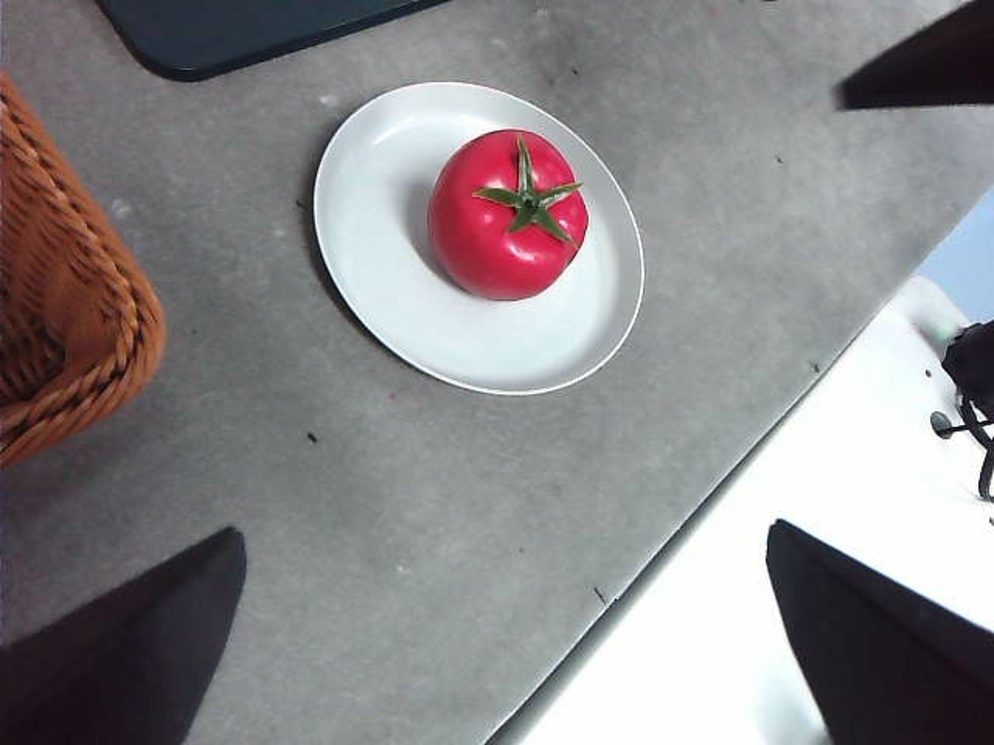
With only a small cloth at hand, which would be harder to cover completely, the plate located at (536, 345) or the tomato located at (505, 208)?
the plate
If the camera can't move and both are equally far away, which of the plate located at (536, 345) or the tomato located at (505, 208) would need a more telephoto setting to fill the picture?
the tomato
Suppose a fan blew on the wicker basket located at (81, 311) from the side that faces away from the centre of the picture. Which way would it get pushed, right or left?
right
